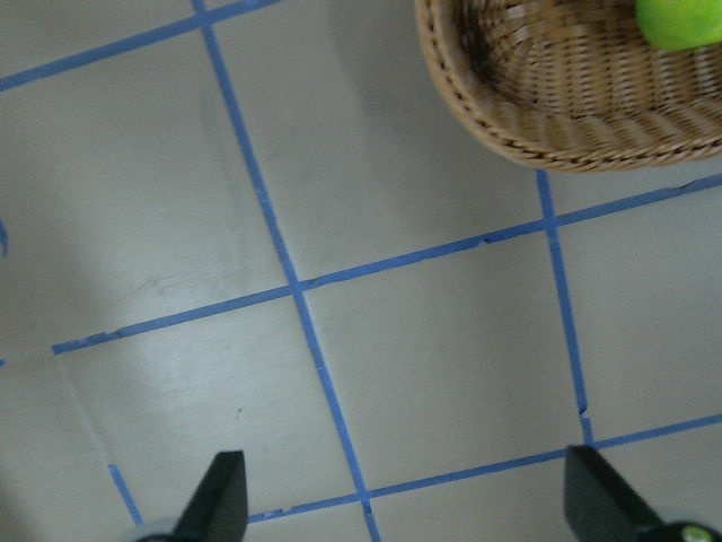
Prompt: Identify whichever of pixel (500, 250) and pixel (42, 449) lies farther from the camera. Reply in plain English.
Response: Pixel (42, 449) is further away.

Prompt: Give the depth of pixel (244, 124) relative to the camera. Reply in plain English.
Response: 44.1 cm or so.

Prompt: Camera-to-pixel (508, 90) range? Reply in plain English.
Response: Roughly 42.5 cm from the viewpoint.

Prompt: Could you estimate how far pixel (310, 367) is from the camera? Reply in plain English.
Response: Maybe 50.7 cm.

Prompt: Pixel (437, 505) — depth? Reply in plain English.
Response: Somewhere near 55.1 cm.

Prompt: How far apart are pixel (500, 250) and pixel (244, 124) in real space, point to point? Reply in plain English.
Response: About 24.7 cm.

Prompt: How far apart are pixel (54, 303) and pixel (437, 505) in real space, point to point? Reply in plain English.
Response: That's roughly 43.0 cm.

